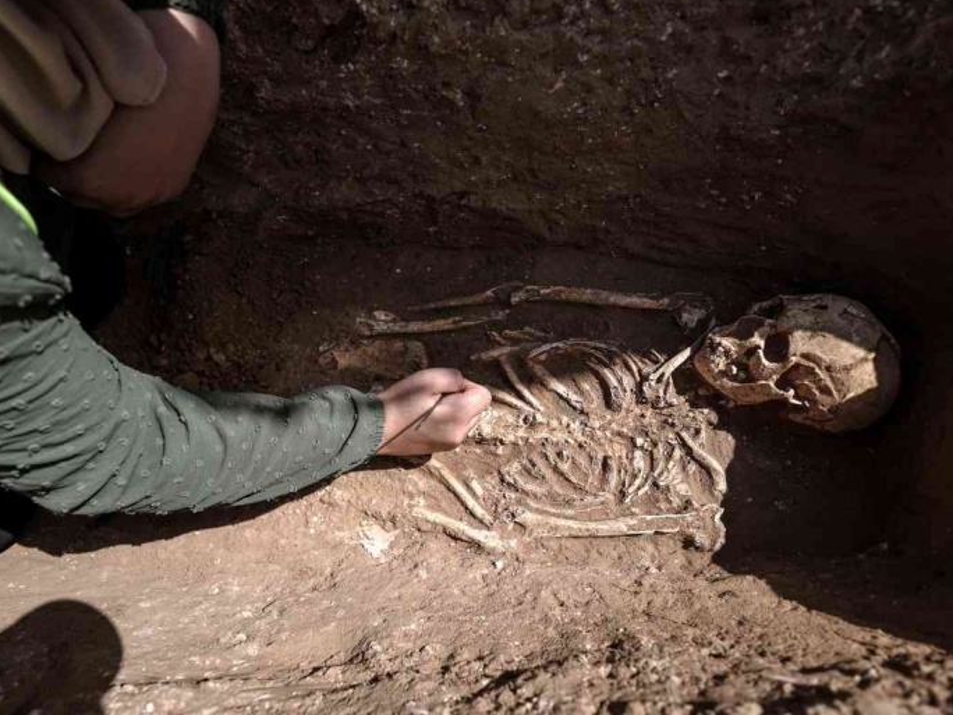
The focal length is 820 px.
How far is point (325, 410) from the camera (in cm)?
75.3
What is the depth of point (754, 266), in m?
0.850
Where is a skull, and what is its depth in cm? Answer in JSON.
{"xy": [807, 361], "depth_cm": 78.9}
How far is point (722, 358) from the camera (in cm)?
82.9
